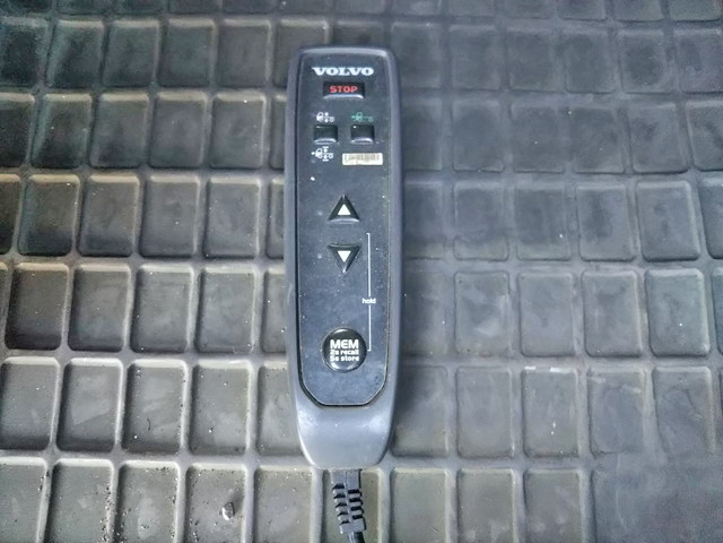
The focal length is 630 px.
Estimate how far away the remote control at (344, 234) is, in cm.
29.2
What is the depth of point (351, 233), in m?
0.278
